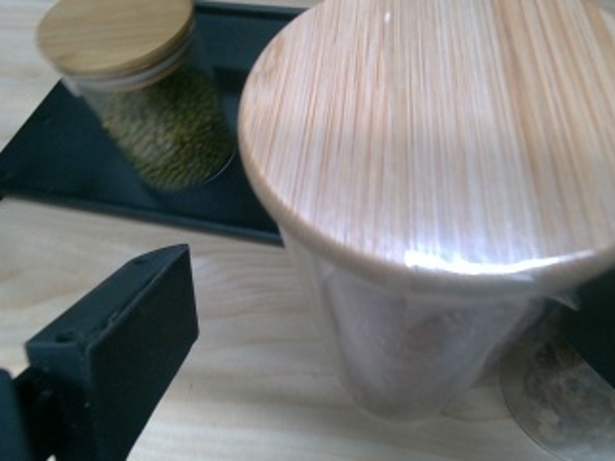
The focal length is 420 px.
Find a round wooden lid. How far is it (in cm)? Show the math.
Location: (104, 37)
Opposite edges: (37, 38), (185, 38)
Span in the image = 185 - 37 = 148 px
Real span ≈ 6.8 cm
Depth = focal length × real span / span in the image = 420 × 6.8 / 148 = 19.3 cm
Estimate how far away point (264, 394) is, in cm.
18.5
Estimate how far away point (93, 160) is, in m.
0.25
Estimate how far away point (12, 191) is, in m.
0.25
